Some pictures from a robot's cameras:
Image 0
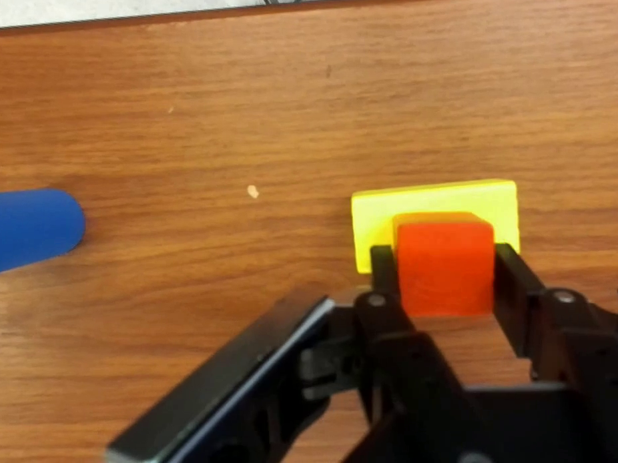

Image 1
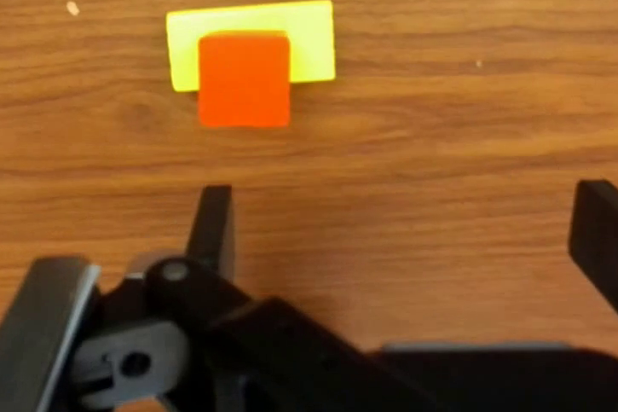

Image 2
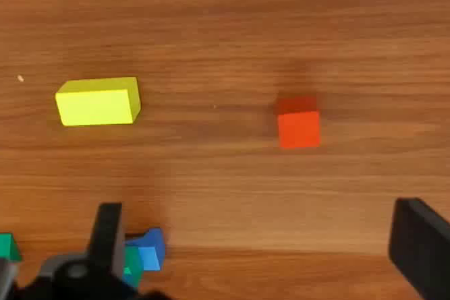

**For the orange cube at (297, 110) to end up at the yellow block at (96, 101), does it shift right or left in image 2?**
Left.

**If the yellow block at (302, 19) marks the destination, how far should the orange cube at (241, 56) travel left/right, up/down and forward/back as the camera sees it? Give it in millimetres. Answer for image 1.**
Right: 20 mm, up: 16 mm, forward: 21 mm.

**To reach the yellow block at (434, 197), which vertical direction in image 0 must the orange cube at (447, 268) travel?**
Up.

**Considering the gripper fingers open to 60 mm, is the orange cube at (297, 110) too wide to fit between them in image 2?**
Nope.

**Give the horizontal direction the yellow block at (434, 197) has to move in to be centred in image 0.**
Left.

